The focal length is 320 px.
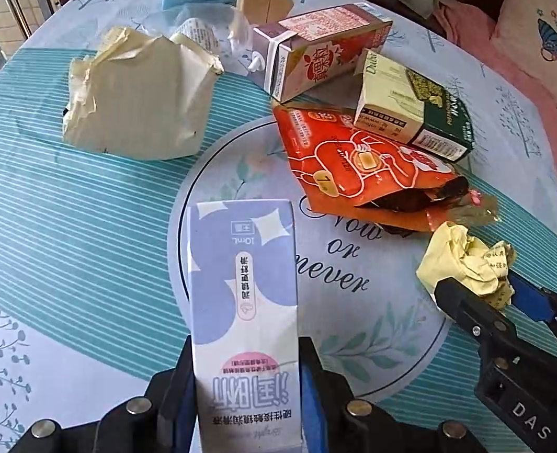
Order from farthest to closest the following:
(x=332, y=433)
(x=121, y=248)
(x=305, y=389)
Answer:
(x=121, y=248), (x=305, y=389), (x=332, y=433)

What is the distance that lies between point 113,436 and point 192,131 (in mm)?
167

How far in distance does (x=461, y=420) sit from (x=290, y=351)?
17.6 centimetres

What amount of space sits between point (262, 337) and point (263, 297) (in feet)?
0.04

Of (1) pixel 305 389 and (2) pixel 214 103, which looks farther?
(2) pixel 214 103

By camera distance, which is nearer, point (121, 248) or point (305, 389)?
point (305, 389)

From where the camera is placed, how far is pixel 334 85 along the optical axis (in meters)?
0.25

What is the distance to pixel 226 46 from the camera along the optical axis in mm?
247

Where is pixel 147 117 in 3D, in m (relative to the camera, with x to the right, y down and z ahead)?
(-0.069, -0.061, 0.158)

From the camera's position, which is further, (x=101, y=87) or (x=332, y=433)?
(x=101, y=87)

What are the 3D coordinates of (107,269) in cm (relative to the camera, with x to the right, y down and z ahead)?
(-9.7, 2.3, 16.3)

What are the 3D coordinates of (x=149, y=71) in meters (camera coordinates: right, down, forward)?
(-0.064, -0.083, 0.146)

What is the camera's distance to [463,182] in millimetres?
195

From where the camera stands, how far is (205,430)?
8.5 cm

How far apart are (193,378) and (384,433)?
2.30 inches

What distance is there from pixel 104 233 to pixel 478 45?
1.00 metres

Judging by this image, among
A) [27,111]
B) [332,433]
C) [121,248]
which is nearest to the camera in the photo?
[332,433]

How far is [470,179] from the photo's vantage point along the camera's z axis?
247 mm

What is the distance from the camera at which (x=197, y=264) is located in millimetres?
98

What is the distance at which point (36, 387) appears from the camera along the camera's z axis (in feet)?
0.42

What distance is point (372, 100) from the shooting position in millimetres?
196

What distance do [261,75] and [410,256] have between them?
163mm

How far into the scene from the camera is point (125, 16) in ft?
0.82
